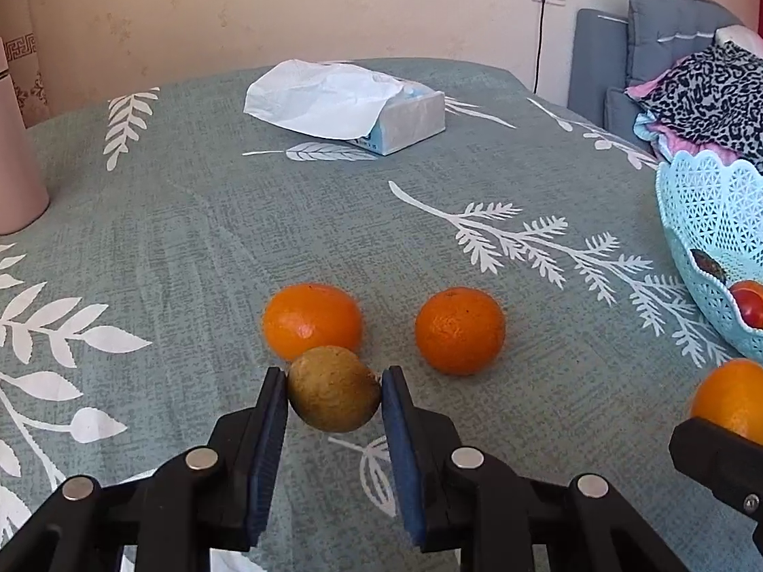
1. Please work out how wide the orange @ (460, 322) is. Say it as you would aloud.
four centimetres
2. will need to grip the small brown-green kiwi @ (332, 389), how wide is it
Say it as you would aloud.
three centimetres
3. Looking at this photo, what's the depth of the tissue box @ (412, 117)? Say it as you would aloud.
thirty-three centimetres
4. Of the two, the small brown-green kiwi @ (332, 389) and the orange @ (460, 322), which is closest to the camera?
the small brown-green kiwi
